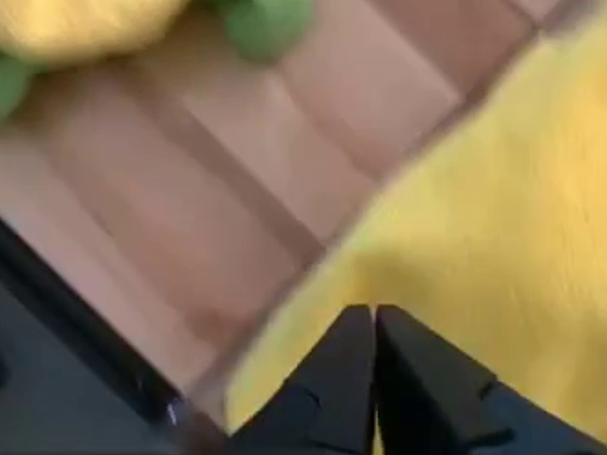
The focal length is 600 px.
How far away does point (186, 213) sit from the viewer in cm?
27.0

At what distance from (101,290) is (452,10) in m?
0.200

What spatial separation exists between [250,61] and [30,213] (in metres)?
0.122

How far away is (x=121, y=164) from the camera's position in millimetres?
270

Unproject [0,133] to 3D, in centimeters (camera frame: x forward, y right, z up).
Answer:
(27.3, -13.7, 4.3)

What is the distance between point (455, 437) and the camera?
62mm

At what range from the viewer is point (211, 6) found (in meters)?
0.257

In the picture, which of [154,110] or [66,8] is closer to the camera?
[66,8]

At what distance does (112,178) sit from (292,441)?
23.1 centimetres

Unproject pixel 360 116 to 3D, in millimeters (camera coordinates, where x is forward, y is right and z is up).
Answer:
(261, 25, 49)

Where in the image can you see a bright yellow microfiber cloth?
(606, 246)

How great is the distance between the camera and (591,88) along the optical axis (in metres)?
0.172

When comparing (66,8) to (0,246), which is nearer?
(66,8)

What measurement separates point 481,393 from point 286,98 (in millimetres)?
209

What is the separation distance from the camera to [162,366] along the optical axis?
10.89 inches

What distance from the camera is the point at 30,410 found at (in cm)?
105.7

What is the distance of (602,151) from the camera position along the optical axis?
173 millimetres

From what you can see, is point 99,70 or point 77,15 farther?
point 99,70
